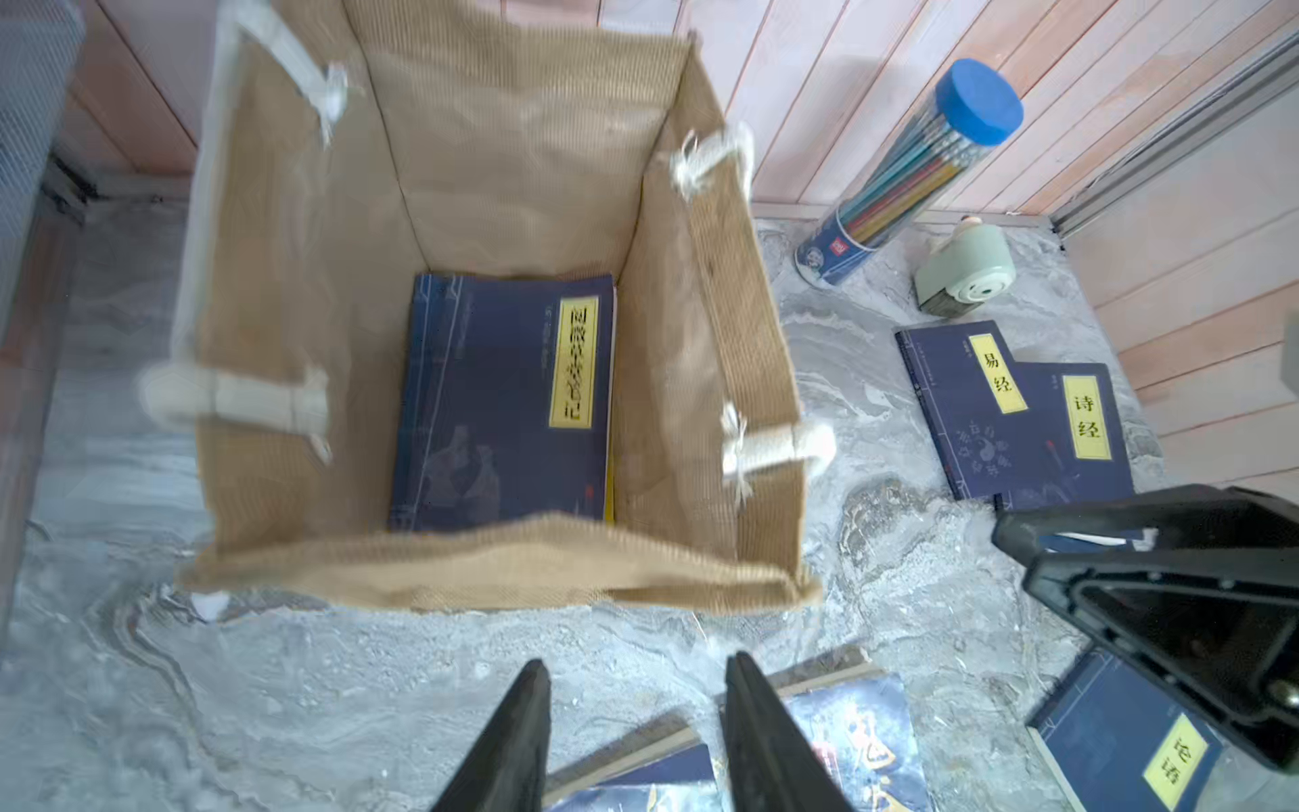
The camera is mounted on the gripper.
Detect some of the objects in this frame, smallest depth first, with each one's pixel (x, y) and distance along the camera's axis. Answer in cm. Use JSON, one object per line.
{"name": "beige fabric tote bag", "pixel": [351, 151], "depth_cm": 22.3}
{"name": "dark blue book", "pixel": [505, 416], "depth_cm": 32.6}
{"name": "clear pencil tube", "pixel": [971, 109], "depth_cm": 32.7}
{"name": "dark blue book", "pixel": [860, 729], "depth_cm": 35.0}
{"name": "pale green pencil sharpener", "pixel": [975, 265], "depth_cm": 47.6}
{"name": "dark blue book", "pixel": [986, 432], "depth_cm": 48.3}
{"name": "dark blue book", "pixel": [1080, 426], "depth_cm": 48.9}

